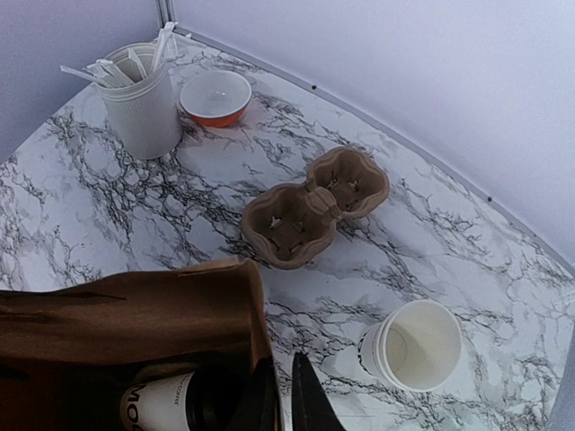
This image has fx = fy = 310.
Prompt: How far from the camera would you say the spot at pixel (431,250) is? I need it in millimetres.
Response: about 432 mm

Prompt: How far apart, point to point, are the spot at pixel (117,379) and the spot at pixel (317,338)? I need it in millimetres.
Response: about 250 mm

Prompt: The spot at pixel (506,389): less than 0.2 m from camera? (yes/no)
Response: no

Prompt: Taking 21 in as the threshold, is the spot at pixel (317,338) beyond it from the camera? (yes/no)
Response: no

